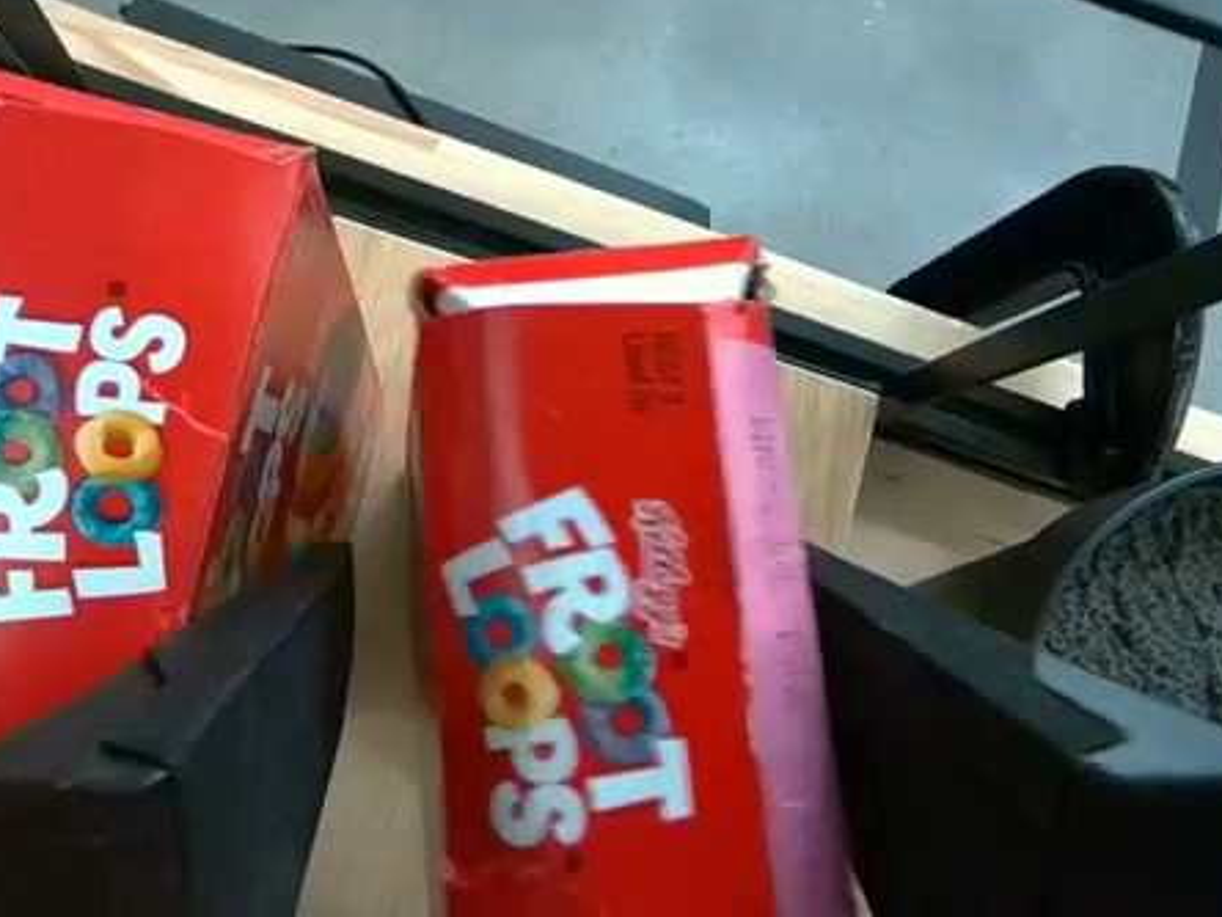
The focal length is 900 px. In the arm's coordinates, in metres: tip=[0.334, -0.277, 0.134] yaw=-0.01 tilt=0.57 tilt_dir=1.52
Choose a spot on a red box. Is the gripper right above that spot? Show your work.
Red box: at (593, 340)
Spot straight below the gripper: (571, 575)
Gap right in the image ≈ -0.001 m
Gap up in the image ≈ 0.020 m
Image right, in the arm's axes = (cos(yaw), sin(yaw)) = (cos(-0.01), sin(-0.01)) = (1.000, -0.010)
Image up, in the arm's axes = (-sin(yaw), cos(yaw)) = (0.010, 1.000)
Move = gap right × image right + gap up × image up = -0.001 × (1.000, -0.010) + 0.020 × (0.010, 1.000) = (-0.001, 0.020) m
New position = tip + move = (0.334, -0.277) + (-0.001, 0.020) = (0.333, -0.257) m
Distance to move = √((-0.001)² + 0.020²) = 0.02002 m
Lined up (within 0.02 m)? 0.02002 ≥ 0.02, so no
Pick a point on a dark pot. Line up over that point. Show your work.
Dark pot: at (1212, 587)
Spot straight below the gripper: (571, 575)
Gap right in the image ≈ 0.136 m
Gap up in the image ≈ 0.001 m
Image right, in the arm's axes = (cos(yaw), sin(yaw)) = (cos(-0.01), sin(-0.01)) = (1.000, -0.010)
Image up, in the arm's axes = (-sin(yaw), cos(yaw)) = (0.010, 1.000)
Move = gap right × image right + gap up × image up = 0.136 × (1.000, -0.010) + 0.001 × (0.010, 1.000) = (0.136, 0.000) m
New position = tip + move = (0.334, -0.277) + (0.136, 0.000) = (0.470, -0.277) m
Distance to move = √(0.136² + 0.000²) = 0.136 m
Lined up before the move (within 0.02 m)? 0.136 ≥ 0.02, so no
